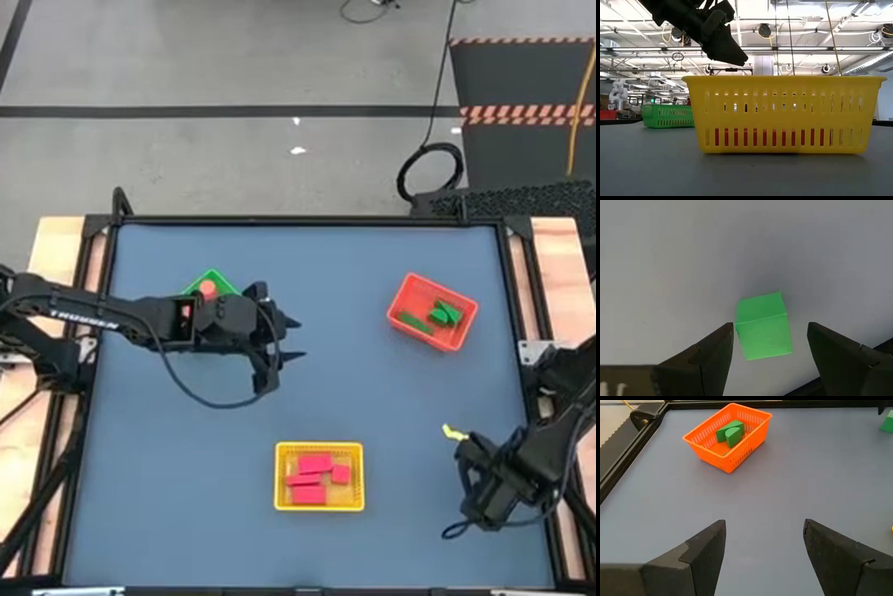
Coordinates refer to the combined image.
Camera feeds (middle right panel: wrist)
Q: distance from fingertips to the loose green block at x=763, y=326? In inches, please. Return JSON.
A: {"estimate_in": 0.4}
